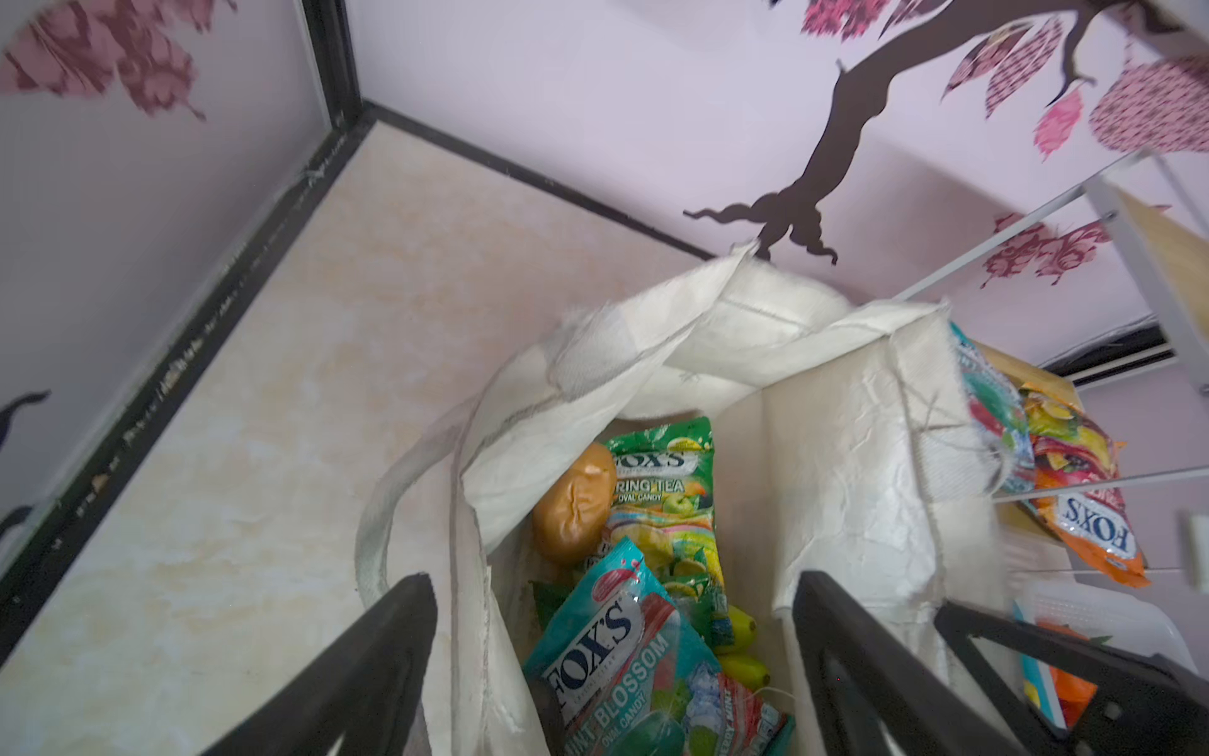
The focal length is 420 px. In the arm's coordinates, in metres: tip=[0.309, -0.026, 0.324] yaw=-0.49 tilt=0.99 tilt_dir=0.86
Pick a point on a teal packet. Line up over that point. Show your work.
Teal packet: at (627, 665)
Spot straight below the gripper: (491, 607)
Error right in the image ≈ 0.078 m
Error up in the image ≈ -0.032 m
Image right, in the arm's axes = (cos(yaw), sin(yaw)) = (cos(-0.49), sin(-0.49)) = (0.882, -0.471)
Image up, in the arm's axes = (-sin(yaw), cos(yaw)) = (0.471, 0.882)
Move = error right × image right + error up × image up = 0.078 × (0.882, -0.471) + (-0.032) × (0.471, 0.882) = (0.054, -0.065) m
New position = tip + move = (0.309, -0.026) + (0.054, -0.065) = (0.363, -0.091) m
Distance to move = √(0.054² + (-0.065)²) = 0.085 m
Already lined up (within 0.02 m)? 0.085 ≥ 0.02, so no
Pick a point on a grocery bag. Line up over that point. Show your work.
Grocery bag: at (854, 465)
Spot straight below the gripper: (491, 607)
Error right in the image ≈ 0.201 m
Error up in the image ≈ 0.072 m
Image right, in the arm's axes = (cos(yaw), sin(yaw)) = (cos(-0.49), sin(-0.49)) = (0.882, -0.471)
Image up, in the arm's axes = (-sin(yaw), cos(yaw)) = (0.471, 0.882)
Move = error right × image right + error up × image up = 0.201 × (0.882, -0.471) + 0.072 × (0.471, 0.882) = (0.211, -0.031) m
New position = tip + move = (0.309, -0.026) + (0.211, -0.031) = (0.520, -0.057) m
Distance to move = √(0.211² + (-0.031)²) = 0.213 m
Already lined up (within 0.02 m)? 0.213 ≥ 0.02, so no
